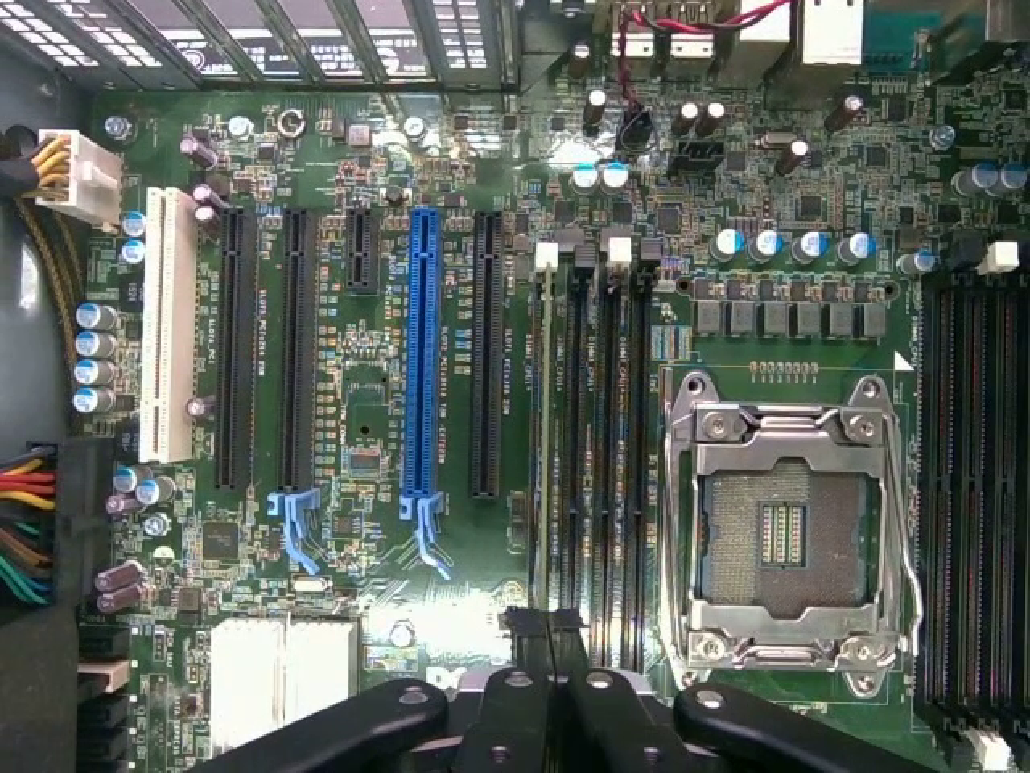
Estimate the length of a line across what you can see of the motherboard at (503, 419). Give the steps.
Real size ≈ 27.3 cm
Endpoints: (86, 421), (919, 419)
Size in pixels = sqrt((919 - 86)^2 + (421 - 419)^2) = 833 px
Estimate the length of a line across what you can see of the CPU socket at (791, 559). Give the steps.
Real size ≈ 8.4 cm
Endpoints: (788, 669), (796, 404)
Size in pixels = sqrt((796 - 788)^2 + (669 - 404)^2) = 265 px
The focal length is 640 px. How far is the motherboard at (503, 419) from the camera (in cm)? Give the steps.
Depth = focal length * real size / size in pixels = 640 * 27.3 / 833 = 21.0 cm
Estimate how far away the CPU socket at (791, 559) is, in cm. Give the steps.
Depth = focal length * real size / size in pixels = 640 * 8.4 / 265 = 20.3 cm
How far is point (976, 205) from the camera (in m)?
0.20
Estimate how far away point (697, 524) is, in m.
0.20
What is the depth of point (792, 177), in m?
0.20
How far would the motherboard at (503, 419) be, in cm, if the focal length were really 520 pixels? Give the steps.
Depth = focal length * real size / size in pixels = 520 * 27.3 / 833 = 17.0 cm
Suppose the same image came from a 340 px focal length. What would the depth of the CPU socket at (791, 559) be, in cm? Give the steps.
Depth = focal length * real size / size in pixels = 340 * 8.4 / 265 = 10.8 cm
